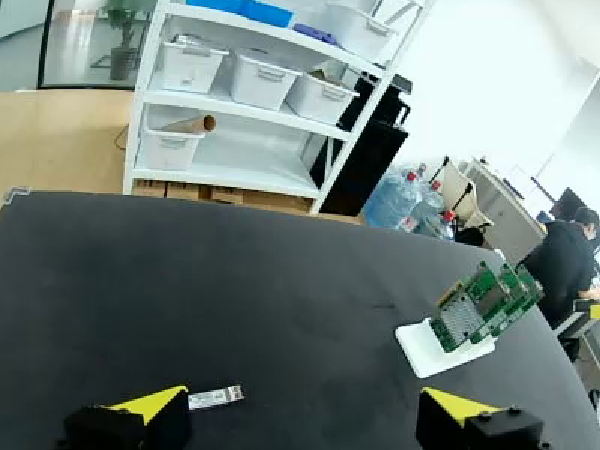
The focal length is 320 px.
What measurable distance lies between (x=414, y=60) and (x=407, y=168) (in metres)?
0.961

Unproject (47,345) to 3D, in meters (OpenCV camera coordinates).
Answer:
(-0.227, 0.095, 0.199)

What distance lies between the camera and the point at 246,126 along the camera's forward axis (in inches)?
76.04

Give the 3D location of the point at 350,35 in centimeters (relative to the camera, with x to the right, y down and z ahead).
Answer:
(23.9, -95.2, 134.9)

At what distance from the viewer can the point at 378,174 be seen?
6.628ft

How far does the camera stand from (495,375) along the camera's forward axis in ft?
1.345

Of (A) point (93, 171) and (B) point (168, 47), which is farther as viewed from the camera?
(A) point (93, 171)

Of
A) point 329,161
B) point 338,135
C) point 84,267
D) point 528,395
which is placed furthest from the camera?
point 329,161

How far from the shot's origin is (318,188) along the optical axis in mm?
1983

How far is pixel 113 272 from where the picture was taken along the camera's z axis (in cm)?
29.3

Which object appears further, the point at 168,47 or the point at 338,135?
the point at 338,135

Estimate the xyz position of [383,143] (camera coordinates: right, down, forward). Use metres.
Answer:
(0.506, -0.516, 1.865)

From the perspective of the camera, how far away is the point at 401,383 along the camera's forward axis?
33.2cm

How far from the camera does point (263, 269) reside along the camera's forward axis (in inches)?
15.43

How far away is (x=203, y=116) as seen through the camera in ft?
4.420

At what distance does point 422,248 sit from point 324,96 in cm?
113.5

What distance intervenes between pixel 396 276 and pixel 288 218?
0.665 feet

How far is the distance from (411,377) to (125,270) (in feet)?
1.197

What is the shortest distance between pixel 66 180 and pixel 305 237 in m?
1.578

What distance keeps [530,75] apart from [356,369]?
3259mm

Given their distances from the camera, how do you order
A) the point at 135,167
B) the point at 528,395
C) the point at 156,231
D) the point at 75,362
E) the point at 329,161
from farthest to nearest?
the point at 329,161 > the point at 135,167 > the point at 528,395 > the point at 156,231 > the point at 75,362

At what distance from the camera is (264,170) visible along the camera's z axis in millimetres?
1844

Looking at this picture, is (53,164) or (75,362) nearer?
(75,362)
